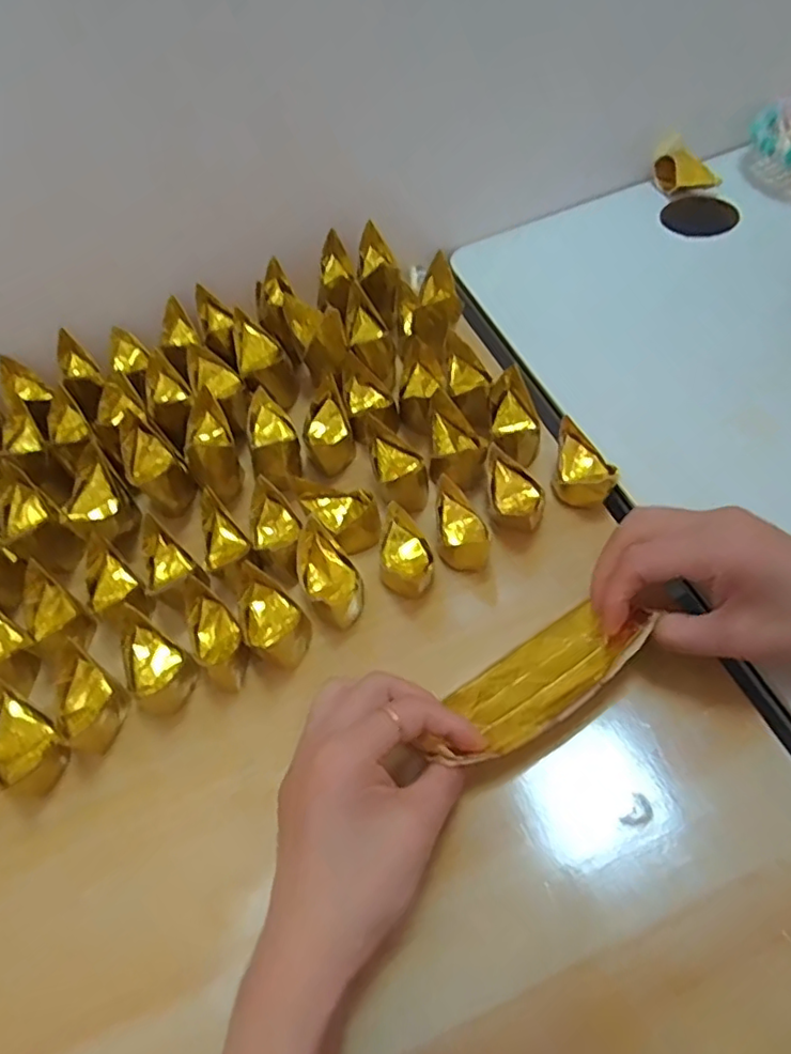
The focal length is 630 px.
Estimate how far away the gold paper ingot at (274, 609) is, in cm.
35.8
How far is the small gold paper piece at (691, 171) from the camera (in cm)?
52.2
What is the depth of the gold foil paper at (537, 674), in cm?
31.0
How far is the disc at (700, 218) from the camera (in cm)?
51.6
